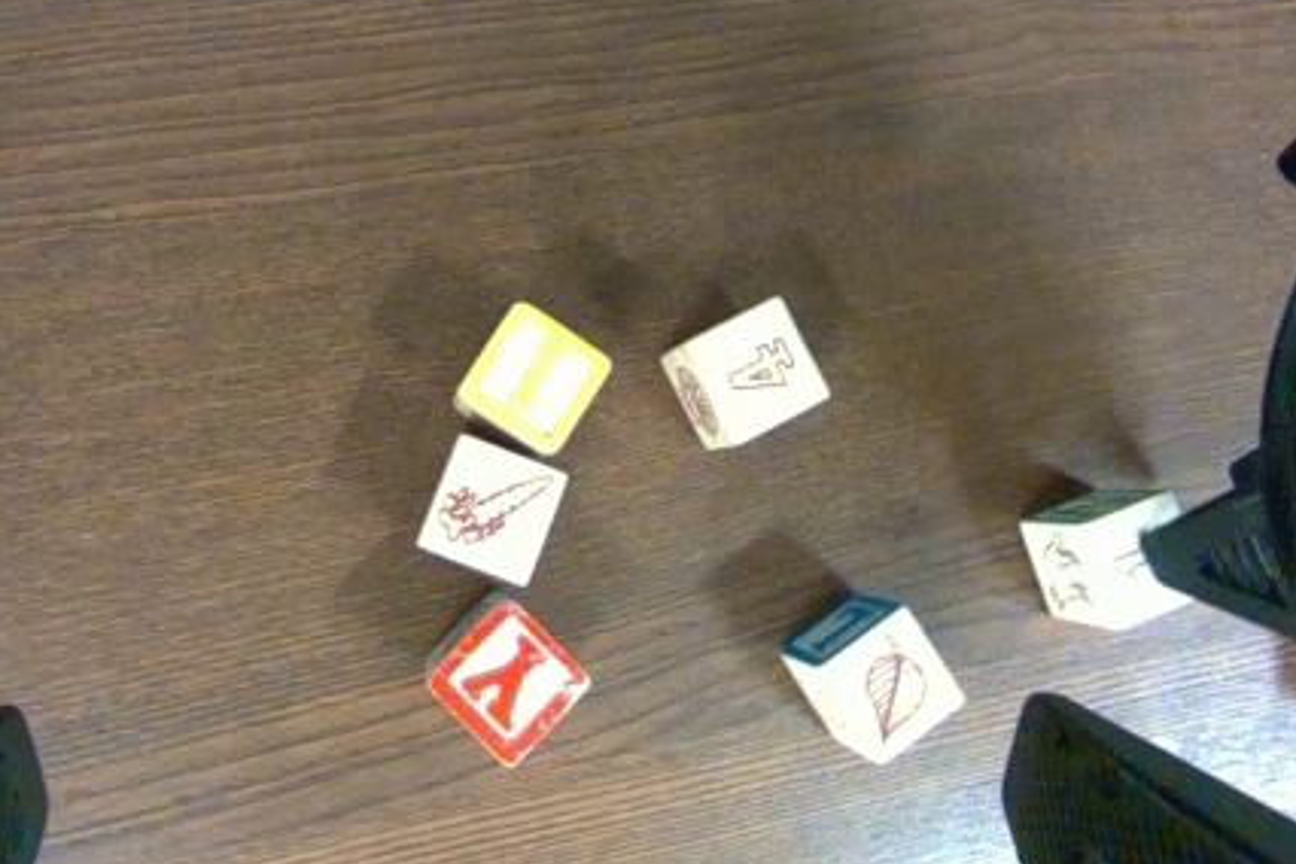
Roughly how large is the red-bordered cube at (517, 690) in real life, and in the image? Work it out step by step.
Actual size: about 3.4 cm
Endpoints: (456, 629), (553, 726)
Size in pixels = sqrt((553 - 456)^2 + (726 - 629)^2) = 137 px
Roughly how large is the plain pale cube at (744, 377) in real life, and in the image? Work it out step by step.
Actual size: about 3.5 cm
Endpoints: (686, 406), (803, 348)
Size in pixels = sqrt((803 - 686)^2 + (406 - 348)^2) = 131 px
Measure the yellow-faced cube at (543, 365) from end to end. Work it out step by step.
Actual size: about 3.0 cm
Endpoints: (503, 430), (566, 330)
Size in pixels = sqrt((566 - 503)^2 + (430 - 330)^2) = 118 px
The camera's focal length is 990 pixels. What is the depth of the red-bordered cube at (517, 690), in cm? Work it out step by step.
Distance from the camera = focal length * actual size / size in pixels = 990 * 3.4 / 137 = 24.6 cm
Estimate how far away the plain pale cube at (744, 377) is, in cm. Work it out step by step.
Distance from the camera = focal length * actual size / size in pixels = 990 * 3.5 / 131 = 26.5 cm
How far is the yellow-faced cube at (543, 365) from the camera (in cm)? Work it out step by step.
Distance from the camera = focal length * actual size / size in pixels = 990 * 3.0 / 118 = 25.2 cm
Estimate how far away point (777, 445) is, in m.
0.29
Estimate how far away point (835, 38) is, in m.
0.30
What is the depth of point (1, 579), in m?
0.26
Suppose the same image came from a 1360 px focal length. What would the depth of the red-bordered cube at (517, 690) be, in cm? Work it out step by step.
Distance from the camera = focal length * actual size / size in pixels = 1360 * 3.4 / 137 = 33.8 cm
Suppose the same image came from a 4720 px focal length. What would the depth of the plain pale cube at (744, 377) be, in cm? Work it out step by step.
Distance from the camera = focal length * actual size / size in pixels = 4720 * 3.5 / 131 = 126.1 cm
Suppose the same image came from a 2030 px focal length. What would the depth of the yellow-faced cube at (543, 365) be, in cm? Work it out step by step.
Distance from the camera = focal length * actual size / size in pixels = 2030 * 3.0 / 118 = 51.6 cm
